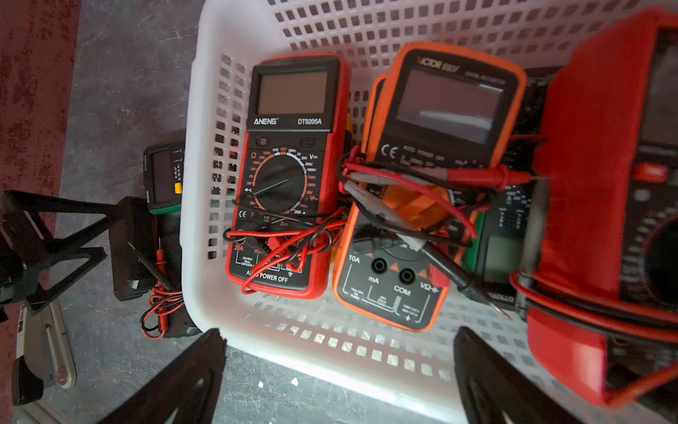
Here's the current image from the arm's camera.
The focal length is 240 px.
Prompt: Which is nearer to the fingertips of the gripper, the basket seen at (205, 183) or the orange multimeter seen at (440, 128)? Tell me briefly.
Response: Looks like the orange multimeter.

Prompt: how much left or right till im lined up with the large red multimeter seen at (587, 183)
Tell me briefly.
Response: For the large red multimeter seen at (587, 183): 124 mm right.

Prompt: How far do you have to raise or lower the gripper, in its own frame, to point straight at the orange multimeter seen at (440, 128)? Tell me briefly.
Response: Move 63 mm up.

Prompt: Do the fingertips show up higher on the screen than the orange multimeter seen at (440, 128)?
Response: No.

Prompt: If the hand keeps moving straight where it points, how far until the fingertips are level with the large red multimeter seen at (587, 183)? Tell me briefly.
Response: 48 mm in the pointing direction.

